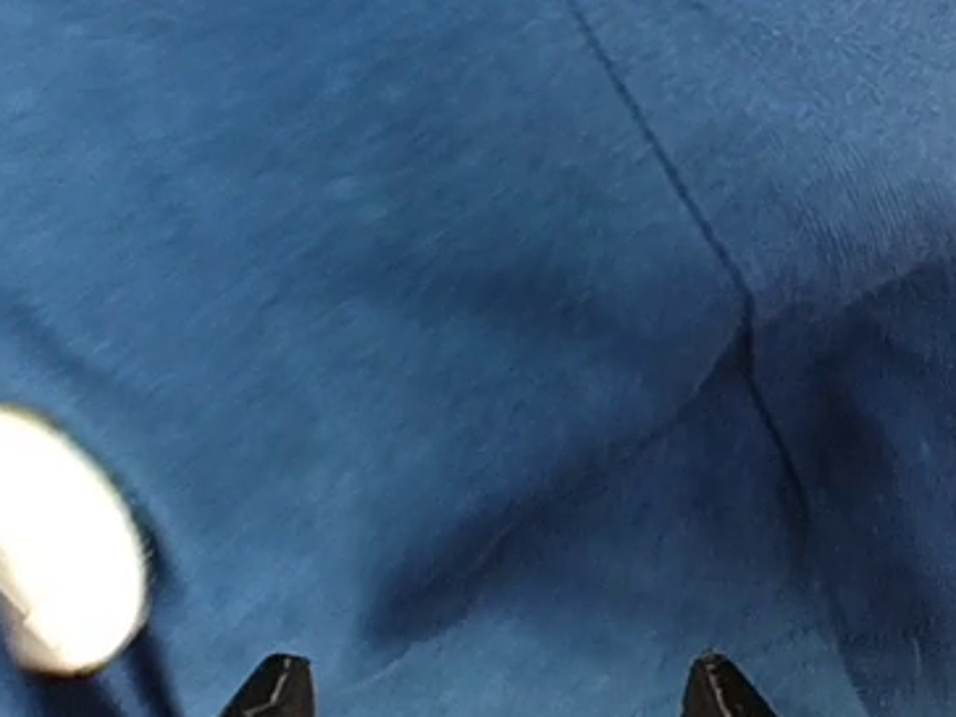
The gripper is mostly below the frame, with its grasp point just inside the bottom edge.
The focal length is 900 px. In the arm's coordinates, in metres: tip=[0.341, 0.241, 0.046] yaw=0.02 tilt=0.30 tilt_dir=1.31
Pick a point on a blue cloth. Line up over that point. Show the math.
Blue cloth: pixel (547, 85)
Spot straight below the gripper: (485, 591)
Gap right in the picture ≈ 0.007 m
Gap up in the picture ≈ 0.068 m
Picture right, in the arm's axes = (cos(yaw), sin(yaw)) = (cos(0.02), sin(0.02)) = (1.000, 0.020)
Picture up, in the arm's axes = (-sin(yaw), cos(yaw)) = (-0.020, 1.000)
Move = gap right · picture right + gap up · picture up = 0.007 · (1.000, 0.020) + 0.068 · (-0.020, 1.000) = (0.006, 0.068) m
Target = tip + move = (0.341, 0.241) + (0.006, 0.068) = (0.347, 0.309) m
Distance to move = √(0.006² + 0.068²) = 0.068 m
Lined up before moving (within 0.02 m)? 0.068 ≥ 0.02, so no
